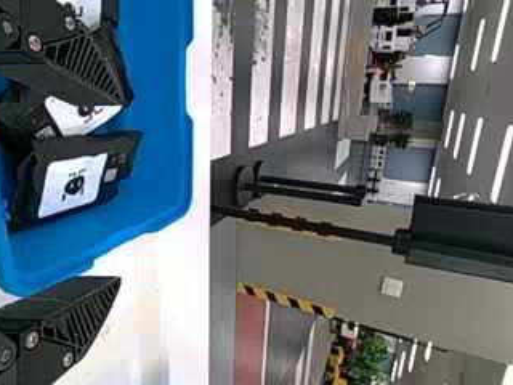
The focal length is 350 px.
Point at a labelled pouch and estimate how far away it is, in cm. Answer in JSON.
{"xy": [76, 167], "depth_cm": 30.8}
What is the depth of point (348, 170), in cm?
865.5
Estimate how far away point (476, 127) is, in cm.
716.7
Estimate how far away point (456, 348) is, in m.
2.26
